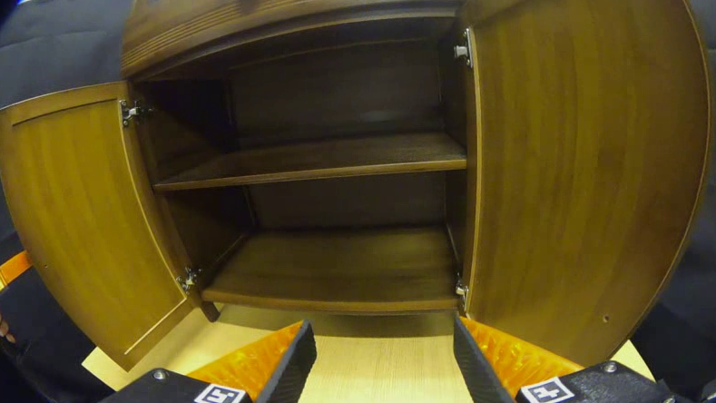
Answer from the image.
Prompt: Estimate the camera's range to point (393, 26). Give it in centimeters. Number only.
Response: 34.5

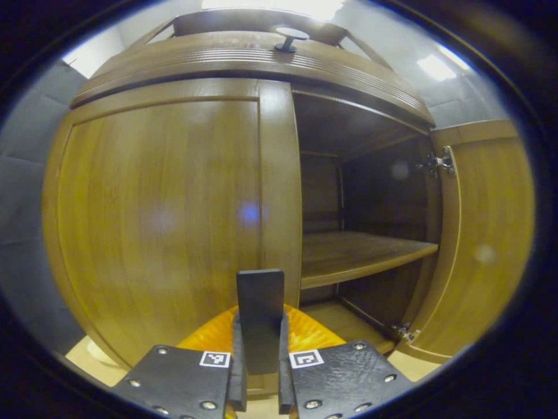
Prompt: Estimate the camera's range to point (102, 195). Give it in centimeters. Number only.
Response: 10.0

